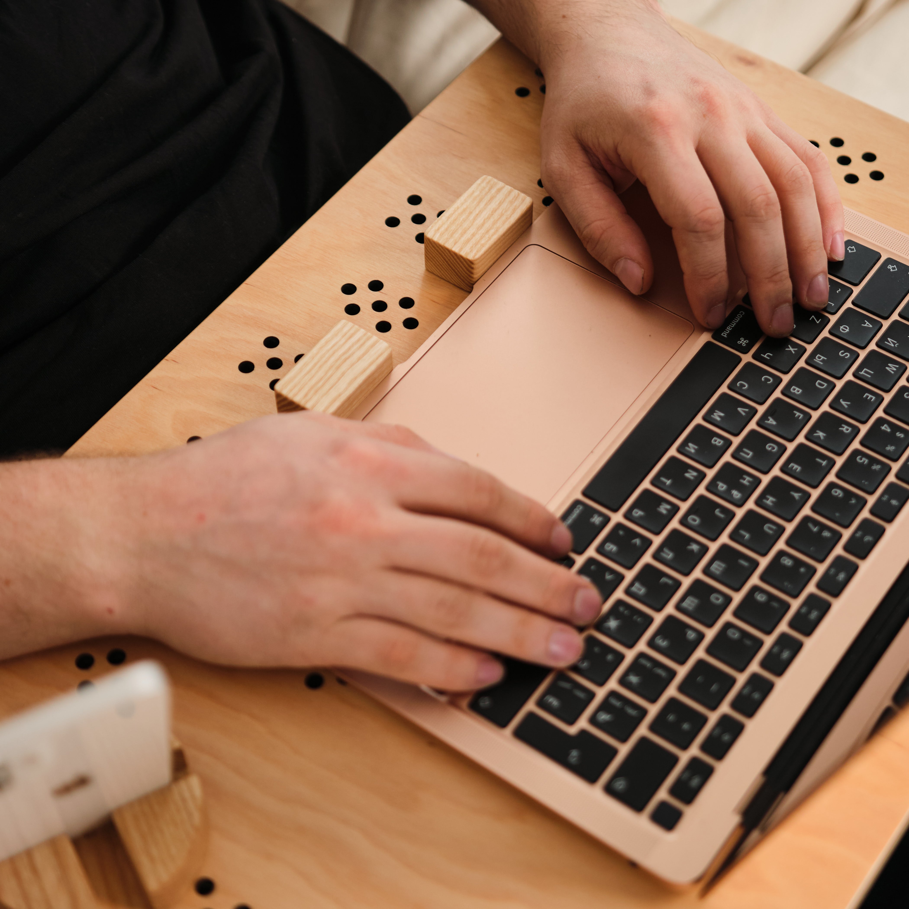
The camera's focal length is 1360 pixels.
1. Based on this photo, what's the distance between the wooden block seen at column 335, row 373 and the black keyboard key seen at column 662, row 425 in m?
0.142 m
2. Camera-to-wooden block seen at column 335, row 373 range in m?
0.582 m
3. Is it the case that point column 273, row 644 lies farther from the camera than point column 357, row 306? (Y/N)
N
